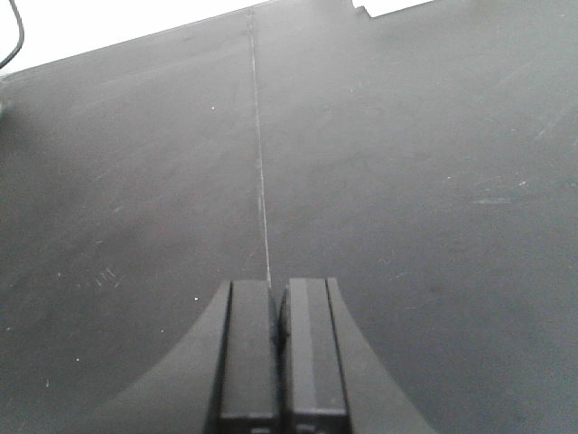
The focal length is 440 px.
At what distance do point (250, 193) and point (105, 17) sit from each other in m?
0.558

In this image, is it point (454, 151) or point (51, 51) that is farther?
point (51, 51)

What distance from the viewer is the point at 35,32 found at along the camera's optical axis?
74.3cm

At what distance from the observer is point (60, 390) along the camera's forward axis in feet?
0.848

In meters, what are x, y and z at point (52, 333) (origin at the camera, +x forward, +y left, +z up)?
(0.295, 0.148, -0.089)

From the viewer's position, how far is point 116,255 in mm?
343

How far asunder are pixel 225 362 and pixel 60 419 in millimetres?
212

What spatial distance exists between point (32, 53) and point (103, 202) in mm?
507

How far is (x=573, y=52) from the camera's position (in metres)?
0.388

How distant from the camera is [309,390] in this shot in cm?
7.7

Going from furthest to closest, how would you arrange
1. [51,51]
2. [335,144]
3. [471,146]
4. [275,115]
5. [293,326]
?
[51,51]
[275,115]
[335,144]
[471,146]
[293,326]

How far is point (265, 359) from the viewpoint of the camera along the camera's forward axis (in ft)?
0.280

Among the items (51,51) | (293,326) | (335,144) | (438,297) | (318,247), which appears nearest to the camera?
(293,326)

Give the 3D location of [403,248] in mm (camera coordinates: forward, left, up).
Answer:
(276, -77, -32)

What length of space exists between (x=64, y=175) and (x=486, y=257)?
40.2 centimetres

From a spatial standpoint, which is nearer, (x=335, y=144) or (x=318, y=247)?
(x=318, y=247)

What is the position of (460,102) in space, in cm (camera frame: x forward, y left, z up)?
(37.7, -15.3, 8.0)

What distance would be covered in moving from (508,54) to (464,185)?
0.618 ft

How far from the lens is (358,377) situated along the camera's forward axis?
0.079 m

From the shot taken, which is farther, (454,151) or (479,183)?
(454,151)

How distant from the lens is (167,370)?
7.9 cm

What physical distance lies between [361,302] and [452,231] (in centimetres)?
7.4

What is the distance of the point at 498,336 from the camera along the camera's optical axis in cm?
21.8
